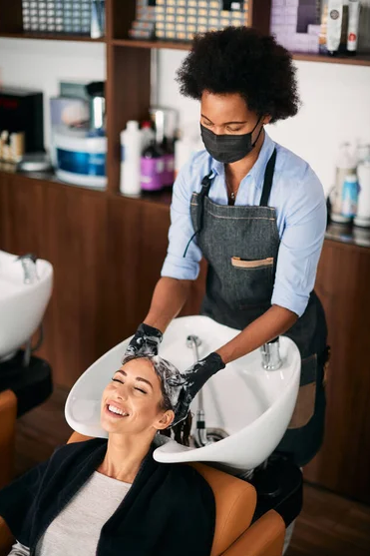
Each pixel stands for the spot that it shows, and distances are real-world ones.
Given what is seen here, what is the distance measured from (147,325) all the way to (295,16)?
1.13 meters

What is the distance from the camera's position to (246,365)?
5.92 feet

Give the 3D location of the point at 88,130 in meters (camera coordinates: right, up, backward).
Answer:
(-0.38, 0.57, -2.92)

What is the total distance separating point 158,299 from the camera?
1.88 meters

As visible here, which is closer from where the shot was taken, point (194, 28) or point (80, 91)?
point (194, 28)

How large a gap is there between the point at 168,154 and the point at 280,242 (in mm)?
1112

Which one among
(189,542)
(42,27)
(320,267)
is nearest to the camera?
(189,542)

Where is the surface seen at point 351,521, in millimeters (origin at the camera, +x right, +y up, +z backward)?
(540, -789, -2437)

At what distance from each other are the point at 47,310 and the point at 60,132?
76 cm

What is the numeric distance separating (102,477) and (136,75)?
5.51 feet

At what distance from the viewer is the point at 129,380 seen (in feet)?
4.94

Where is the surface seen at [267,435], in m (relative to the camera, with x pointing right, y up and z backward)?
(0.17, -0.32, -1.53)

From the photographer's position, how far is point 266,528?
154 cm

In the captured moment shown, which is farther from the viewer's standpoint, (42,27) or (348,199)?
(42,27)

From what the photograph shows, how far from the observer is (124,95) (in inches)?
108

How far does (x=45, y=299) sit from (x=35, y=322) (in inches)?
2.9

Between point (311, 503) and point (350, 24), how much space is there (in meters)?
1.53

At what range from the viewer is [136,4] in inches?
105

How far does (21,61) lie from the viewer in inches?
128

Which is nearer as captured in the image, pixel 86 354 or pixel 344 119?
pixel 344 119

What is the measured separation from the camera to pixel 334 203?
245cm

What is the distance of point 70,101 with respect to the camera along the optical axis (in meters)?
3.06

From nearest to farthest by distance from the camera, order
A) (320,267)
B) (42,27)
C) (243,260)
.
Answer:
1. (243,260)
2. (320,267)
3. (42,27)
